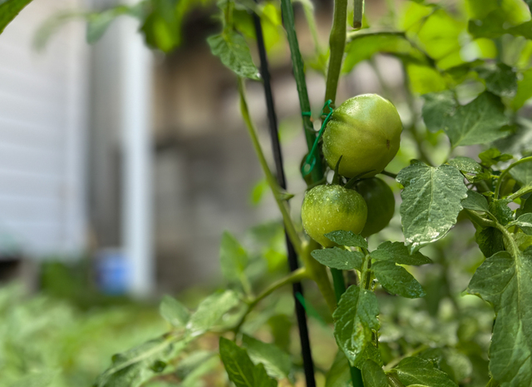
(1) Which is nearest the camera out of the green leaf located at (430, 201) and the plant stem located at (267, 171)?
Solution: green leaf
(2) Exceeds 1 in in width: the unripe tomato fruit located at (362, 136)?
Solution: yes
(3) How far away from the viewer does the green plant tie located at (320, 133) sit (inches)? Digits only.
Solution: 17
